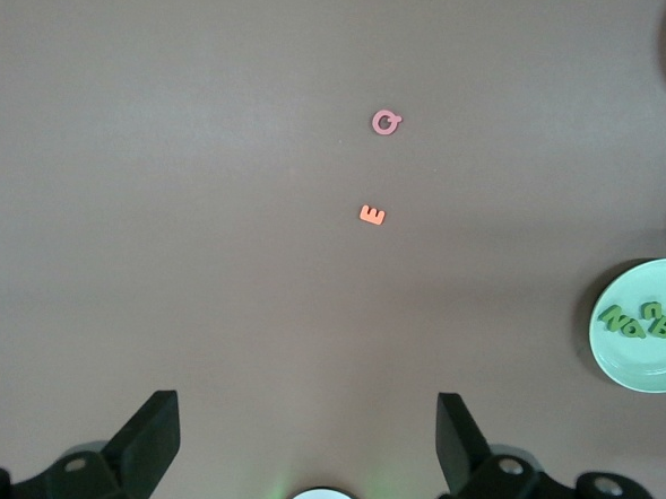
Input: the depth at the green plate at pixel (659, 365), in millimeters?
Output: 635
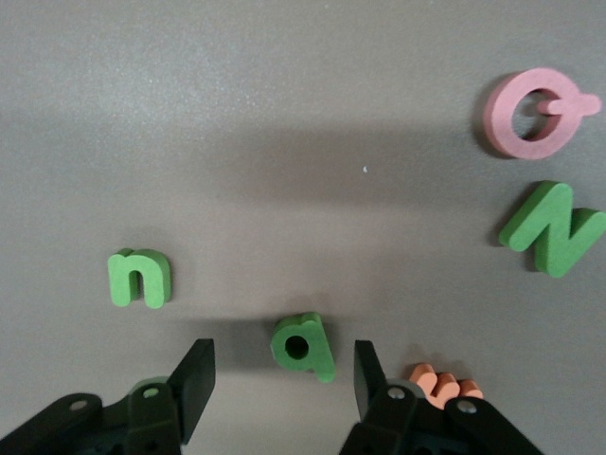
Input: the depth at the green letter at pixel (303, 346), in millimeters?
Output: 168
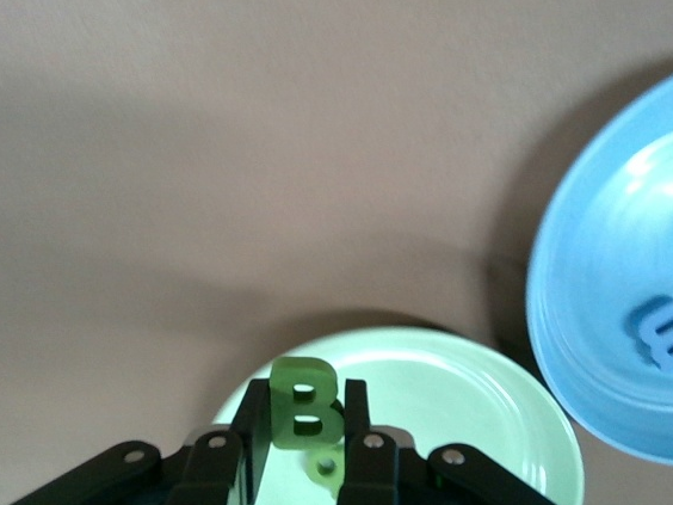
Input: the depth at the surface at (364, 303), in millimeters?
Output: 238
